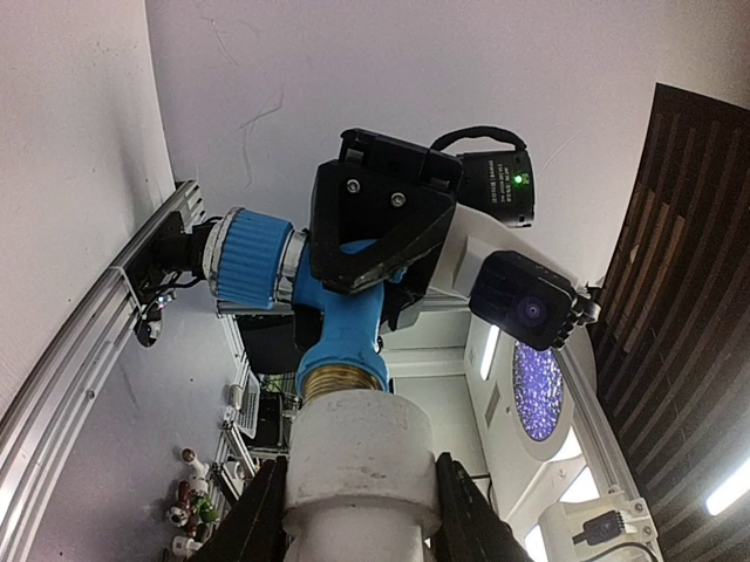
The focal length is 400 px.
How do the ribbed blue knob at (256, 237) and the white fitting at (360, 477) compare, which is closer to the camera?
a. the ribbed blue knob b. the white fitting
b.
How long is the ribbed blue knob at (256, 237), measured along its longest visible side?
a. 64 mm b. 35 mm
b.
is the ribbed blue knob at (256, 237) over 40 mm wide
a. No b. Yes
a.
